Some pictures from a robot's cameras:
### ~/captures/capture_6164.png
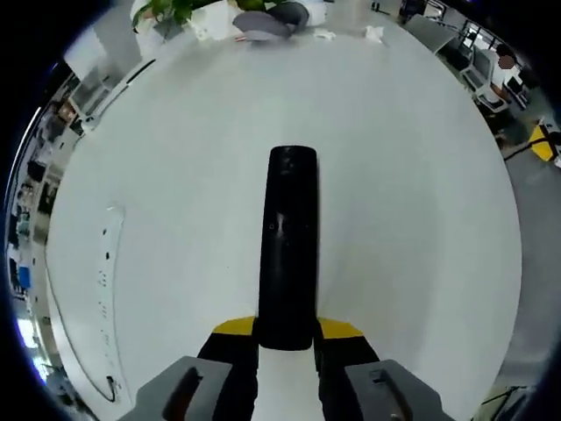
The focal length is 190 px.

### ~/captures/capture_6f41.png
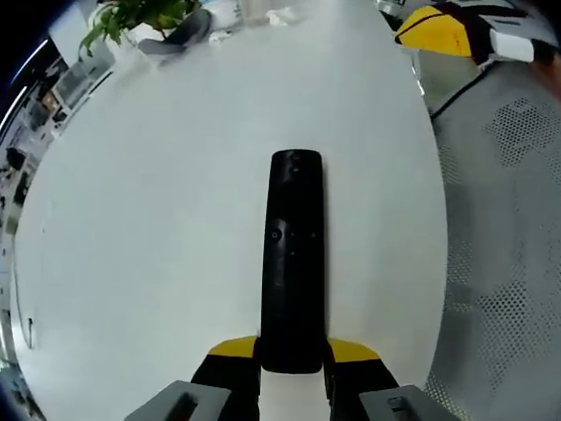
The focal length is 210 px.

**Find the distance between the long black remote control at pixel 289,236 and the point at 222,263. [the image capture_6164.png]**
6.0 cm

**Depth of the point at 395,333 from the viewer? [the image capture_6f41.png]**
10.6 cm

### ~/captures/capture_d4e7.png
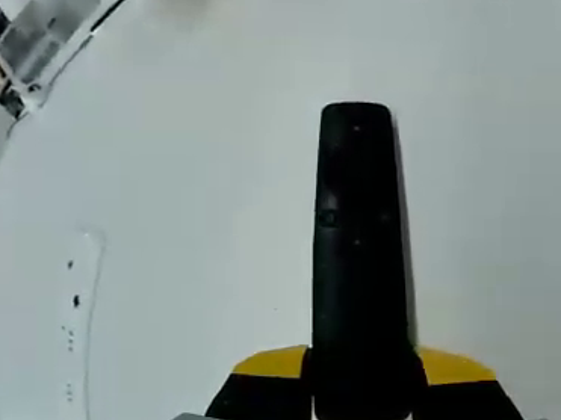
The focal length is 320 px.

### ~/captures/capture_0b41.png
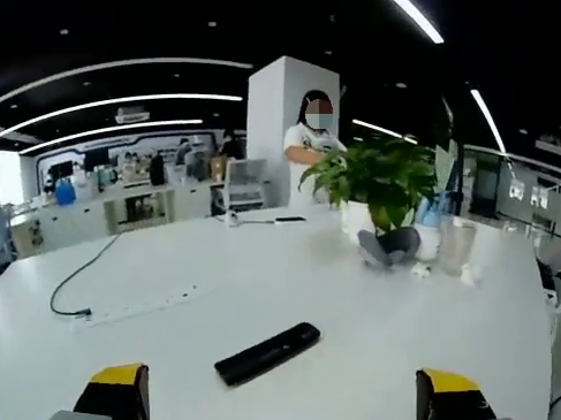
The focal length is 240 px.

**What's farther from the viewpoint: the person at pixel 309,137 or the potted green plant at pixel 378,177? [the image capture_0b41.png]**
the person

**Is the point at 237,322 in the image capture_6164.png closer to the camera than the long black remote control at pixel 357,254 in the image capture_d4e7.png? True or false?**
true

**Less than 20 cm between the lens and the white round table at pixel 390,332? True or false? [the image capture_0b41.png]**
false

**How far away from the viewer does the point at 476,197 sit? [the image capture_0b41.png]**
457.3 cm

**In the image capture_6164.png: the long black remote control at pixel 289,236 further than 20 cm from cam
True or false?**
false

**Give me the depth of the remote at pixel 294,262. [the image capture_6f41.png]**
11.2 cm

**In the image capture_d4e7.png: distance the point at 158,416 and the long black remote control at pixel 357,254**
15.5 cm

